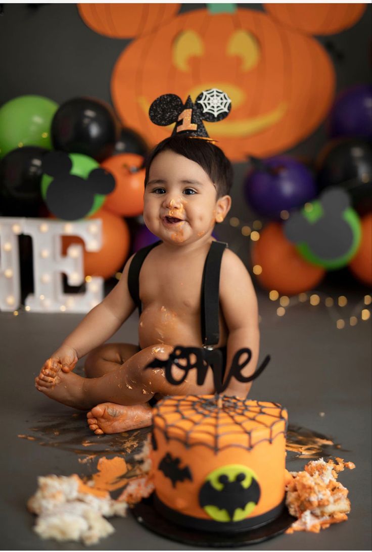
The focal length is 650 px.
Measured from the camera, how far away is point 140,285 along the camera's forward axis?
1.42 meters

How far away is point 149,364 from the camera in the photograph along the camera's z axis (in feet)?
3.46

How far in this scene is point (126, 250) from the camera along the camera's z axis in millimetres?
2488

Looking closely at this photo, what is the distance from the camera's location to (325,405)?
1550 mm

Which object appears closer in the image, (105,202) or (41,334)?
(41,334)

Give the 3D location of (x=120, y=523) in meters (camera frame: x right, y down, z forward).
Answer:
(-0.10, 0.38, 1.01)

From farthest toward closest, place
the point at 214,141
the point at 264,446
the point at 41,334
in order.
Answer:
the point at 41,334
the point at 214,141
the point at 264,446

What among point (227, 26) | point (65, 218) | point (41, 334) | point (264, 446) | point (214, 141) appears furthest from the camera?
point (227, 26)

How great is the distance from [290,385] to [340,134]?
136cm

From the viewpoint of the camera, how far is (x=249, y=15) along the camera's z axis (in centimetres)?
287

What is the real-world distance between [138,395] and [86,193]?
1070 mm

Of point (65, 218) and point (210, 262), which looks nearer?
point (210, 262)

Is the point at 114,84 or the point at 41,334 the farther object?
the point at 114,84

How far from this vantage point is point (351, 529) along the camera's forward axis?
40.2 inches

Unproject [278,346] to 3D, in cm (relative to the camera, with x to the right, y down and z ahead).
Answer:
(28, 22, 199)

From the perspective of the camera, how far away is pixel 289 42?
113 inches

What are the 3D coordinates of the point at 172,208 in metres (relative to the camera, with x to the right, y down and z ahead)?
(-0.03, -0.13, 1.25)

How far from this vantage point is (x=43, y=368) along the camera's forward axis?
4.50ft

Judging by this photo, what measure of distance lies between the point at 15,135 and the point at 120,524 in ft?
5.78

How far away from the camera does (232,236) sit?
9.89ft

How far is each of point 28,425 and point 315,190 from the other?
5.24 feet

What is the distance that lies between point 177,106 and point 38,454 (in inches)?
29.0

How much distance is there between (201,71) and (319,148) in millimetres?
639
